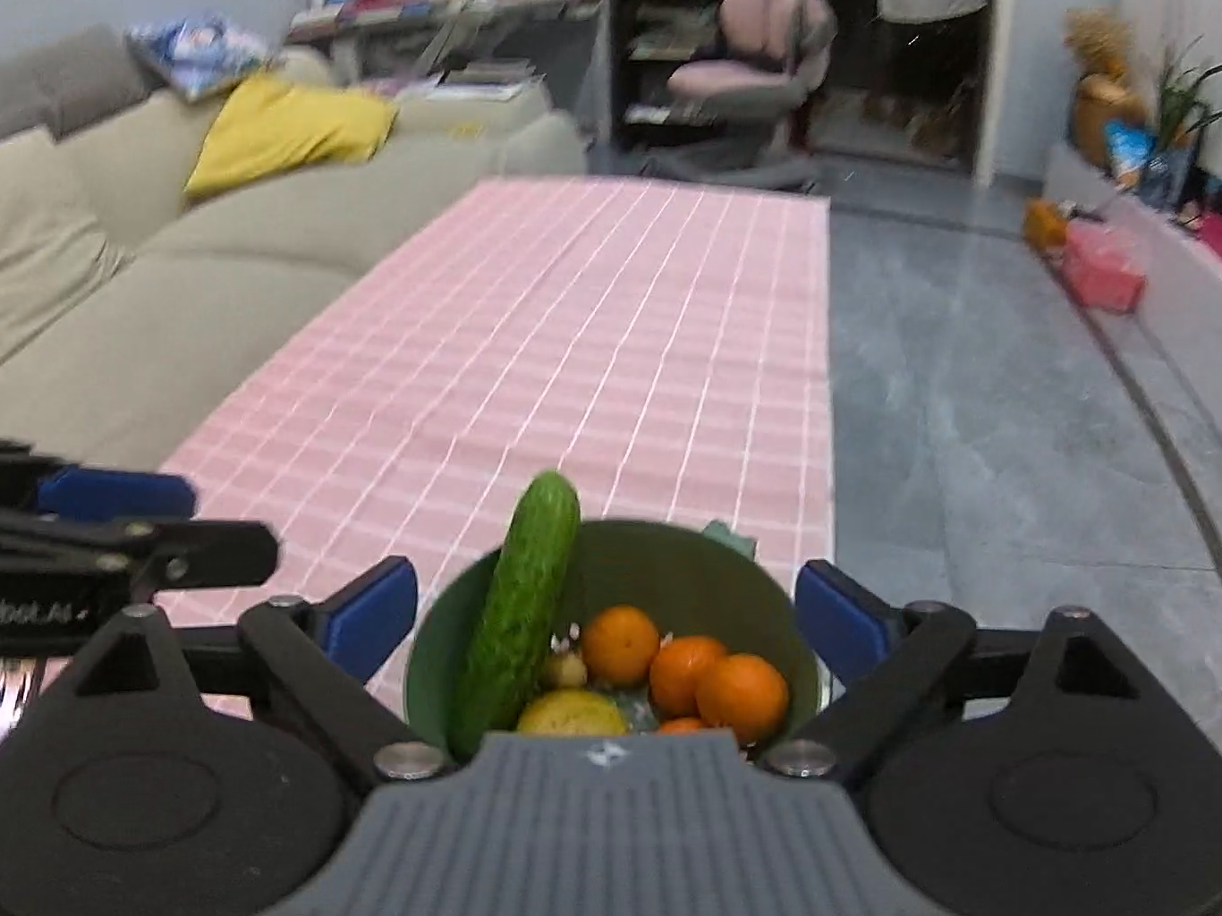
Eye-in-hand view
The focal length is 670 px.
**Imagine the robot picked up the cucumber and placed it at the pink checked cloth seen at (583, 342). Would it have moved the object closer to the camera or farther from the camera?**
farther

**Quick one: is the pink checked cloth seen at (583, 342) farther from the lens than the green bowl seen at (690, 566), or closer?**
farther

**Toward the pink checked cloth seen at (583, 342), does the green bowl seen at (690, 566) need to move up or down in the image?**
up

